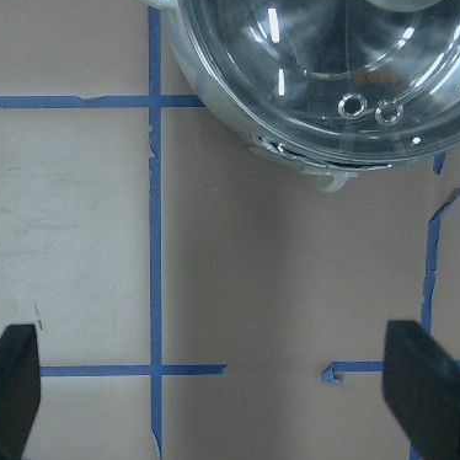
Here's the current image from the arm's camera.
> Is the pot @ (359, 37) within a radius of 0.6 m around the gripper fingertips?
Yes
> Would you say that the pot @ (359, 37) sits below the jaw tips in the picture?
No
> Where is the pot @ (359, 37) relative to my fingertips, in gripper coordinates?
0.117 m right, then 0.099 m up, then 0.274 m forward
